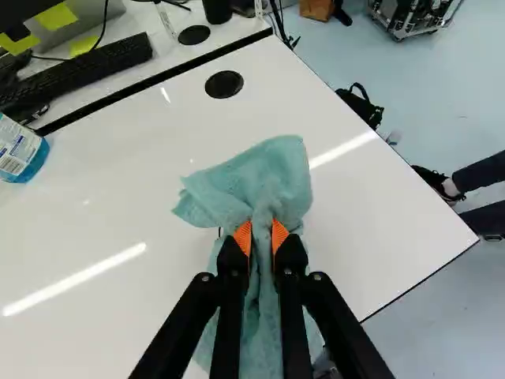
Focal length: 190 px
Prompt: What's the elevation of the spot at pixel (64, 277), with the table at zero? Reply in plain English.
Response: It's 0 mm up.

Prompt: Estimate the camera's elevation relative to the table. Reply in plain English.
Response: It's 294 mm up.

